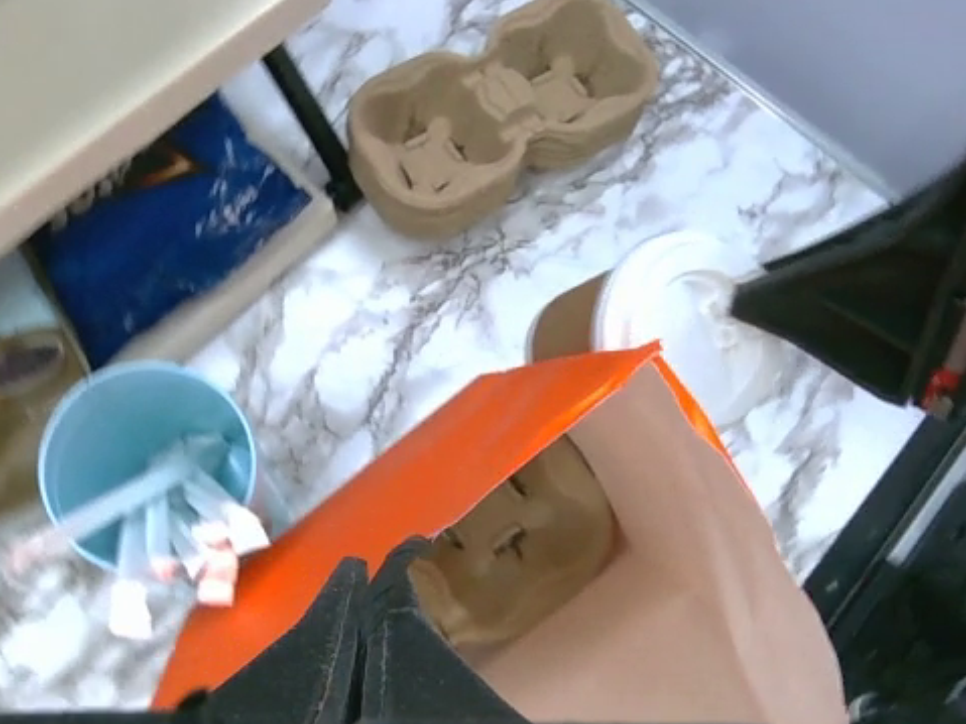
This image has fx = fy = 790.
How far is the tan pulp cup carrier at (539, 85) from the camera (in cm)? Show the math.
Physical size ~ 22.1 cm
Opposite edges: (361, 185), (636, 32)
Size in pixels = sqrt((636 - 361)**2 + (185 - 32)**2) = 315 px
Depth = focal length * physical size / size in pixels = 790 * 22.1 / 315 = 55.4 cm
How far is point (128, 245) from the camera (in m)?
0.502
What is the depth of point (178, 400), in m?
0.426
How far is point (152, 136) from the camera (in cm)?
35.4
